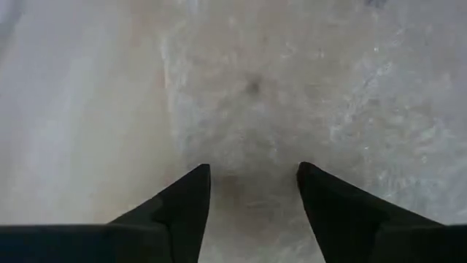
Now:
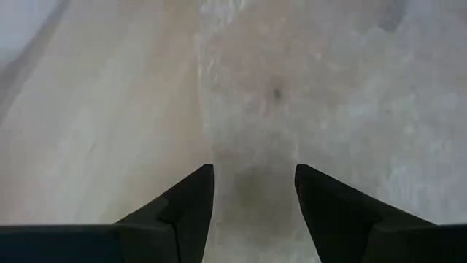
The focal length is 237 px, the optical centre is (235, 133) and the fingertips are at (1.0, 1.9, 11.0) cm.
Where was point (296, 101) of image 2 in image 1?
[274, 99]
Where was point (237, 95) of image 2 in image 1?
[209, 95]
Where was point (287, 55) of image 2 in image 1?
[262, 49]
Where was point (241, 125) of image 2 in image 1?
[214, 127]
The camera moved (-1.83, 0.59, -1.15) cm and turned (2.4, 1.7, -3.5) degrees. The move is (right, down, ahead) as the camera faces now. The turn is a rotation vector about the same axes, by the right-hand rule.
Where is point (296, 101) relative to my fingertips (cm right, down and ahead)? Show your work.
Match in image 1: (274, 99)
Lens distortion: small
Without the rotation = (274, 99) rotated by (-2.4, -1.7, 3.5) degrees = (268, 111)
Parallax in x = 268 - 296 = -28 px
Pixels from centre = 268 - 235 = 33 px
Depth = (focal length * move right - pixels from centre * move ahead) / parallax = (237 * (-1.83) - 33 * (-1.15)) / (-28) = (-433.71 - (-37.95)) / (-28) = -395.76 / (-28) = 14.1 cm
Right of the camera = (x - centre x) * depth / focal length = (296 - 235) * 14.1 / 237 = 3.6 cm
Down from the camera = (y - centre y) * depth / focal length = (101 - 133) * 14.1 / 237 = -1.9 cm
Offset = (right, down, depth) - fingertips = (3.6, -1.9, 14.1) - (1.0, 1.9, 11.0) = (2.6, -3.8, 3.1) cm
Is that point where the fingertips would close? no
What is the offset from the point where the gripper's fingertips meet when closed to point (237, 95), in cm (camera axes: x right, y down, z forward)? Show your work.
Match in image 1: (209, 95)
Lens distortion: small
Without the rotation = (209, 95) rotated by (-2.4, -1.7, 3.5) degrees = (204, 103)
Parallax in x = 204 - 237 = -33 px
Pixels from centre = 204 - 235 = -31 px
Depth = (focal length * move right - pixels from centre * move ahead) / parallax = (237 * (-1.83) - (-31) * (-1.15)) / (-33) = (-433.71 - 35.65) / (-33) = -469.36 / (-33) = 14.2 cm
Right of the camera = (x - centre x) * depth / focal length = (237 - 235) * 14.2 / 237 = 0.1 cm
Down from the camera = (y - centre y) * depth / focal length = (95 - 133) * 14.2 / 237 = -2.3 cm
Offset = (right, down, depth) - fingertips = (0.1, -2.3, 14.2) - (1.0, 1.9, 11.0) = (-0.9, -4.2, 3.2) cm
Is that point where the fingertips would close? no
